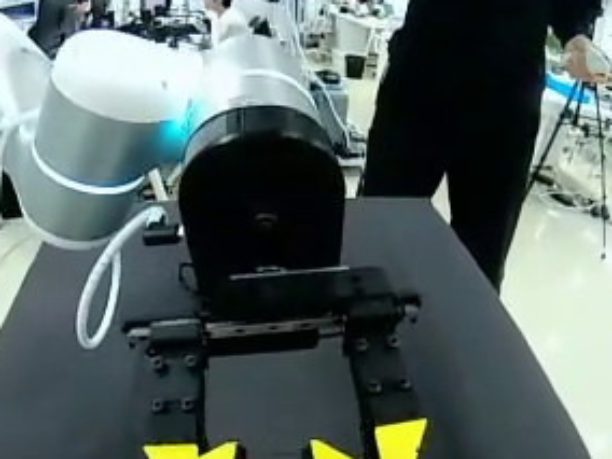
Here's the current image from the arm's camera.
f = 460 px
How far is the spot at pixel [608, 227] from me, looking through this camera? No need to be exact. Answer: The camera is 253 cm from the spot at pixel [608, 227].
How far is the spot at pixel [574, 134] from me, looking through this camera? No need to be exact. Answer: The camera is 343 cm from the spot at pixel [574, 134].
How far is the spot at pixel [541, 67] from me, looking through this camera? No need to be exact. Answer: The camera is 89 cm from the spot at pixel [541, 67].
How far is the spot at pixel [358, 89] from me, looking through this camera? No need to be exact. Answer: The camera is 415 cm from the spot at pixel [358, 89].
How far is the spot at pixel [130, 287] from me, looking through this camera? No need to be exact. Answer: The camera is 57 cm from the spot at pixel [130, 287].
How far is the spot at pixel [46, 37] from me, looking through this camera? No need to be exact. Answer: The camera is 230 cm from the spot at pixel [46, 37].
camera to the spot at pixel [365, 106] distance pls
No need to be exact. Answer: The camera is 366 cm from the spot at pixel [365, 106].
